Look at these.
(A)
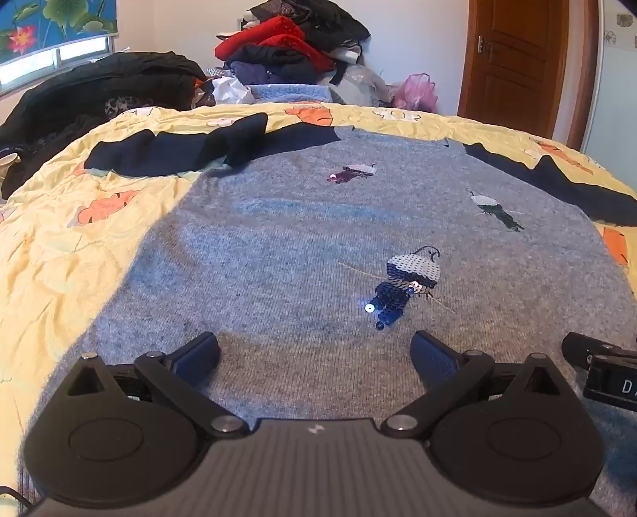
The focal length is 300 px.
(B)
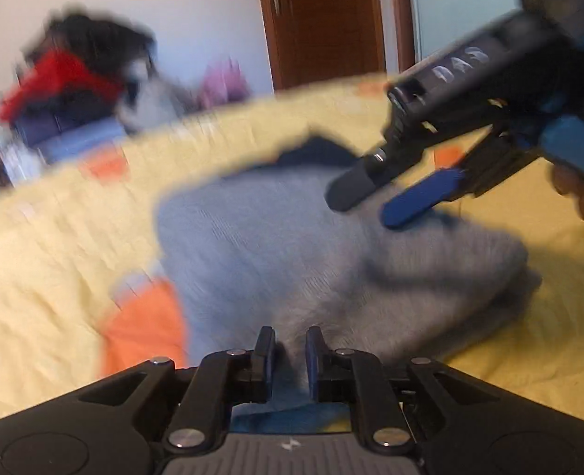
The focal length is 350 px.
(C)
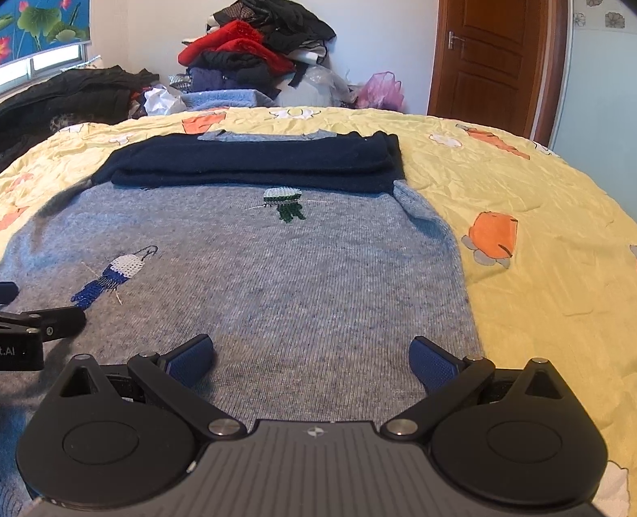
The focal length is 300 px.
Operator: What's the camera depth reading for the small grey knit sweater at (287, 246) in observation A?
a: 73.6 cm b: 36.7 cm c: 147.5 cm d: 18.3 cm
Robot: d: 18.3 cm
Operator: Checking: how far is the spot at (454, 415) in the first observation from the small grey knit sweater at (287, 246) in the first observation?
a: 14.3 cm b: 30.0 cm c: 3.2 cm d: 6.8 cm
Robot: a: 14.3 cm
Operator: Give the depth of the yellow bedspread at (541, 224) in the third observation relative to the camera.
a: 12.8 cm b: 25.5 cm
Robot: b: 25.5 cm
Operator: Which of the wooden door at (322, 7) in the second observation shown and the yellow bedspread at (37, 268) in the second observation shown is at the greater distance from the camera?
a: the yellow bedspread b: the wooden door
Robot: b: the wooden door
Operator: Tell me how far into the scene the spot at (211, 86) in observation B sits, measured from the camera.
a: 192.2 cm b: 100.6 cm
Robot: a: 192.2 cm
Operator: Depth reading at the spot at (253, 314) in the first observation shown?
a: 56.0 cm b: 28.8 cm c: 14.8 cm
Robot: c: 14.8 cm
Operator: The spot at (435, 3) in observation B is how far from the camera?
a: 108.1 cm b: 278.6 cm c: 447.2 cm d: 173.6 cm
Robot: a: 108.1 cm
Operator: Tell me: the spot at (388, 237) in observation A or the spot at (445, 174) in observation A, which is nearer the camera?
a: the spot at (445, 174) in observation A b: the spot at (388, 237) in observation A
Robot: b: the spot at (388, 237) in observation A
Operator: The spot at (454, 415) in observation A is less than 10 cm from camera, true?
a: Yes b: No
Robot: a: Yes
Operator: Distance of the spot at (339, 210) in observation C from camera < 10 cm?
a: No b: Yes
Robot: a: No
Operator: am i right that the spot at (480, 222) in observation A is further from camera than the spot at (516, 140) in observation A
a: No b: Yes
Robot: a: No
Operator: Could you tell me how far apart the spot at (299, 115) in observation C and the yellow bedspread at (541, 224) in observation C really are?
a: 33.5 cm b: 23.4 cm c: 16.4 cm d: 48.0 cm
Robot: d: 48.0 cm
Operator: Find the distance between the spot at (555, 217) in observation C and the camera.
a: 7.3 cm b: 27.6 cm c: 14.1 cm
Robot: b: 27.6 cm
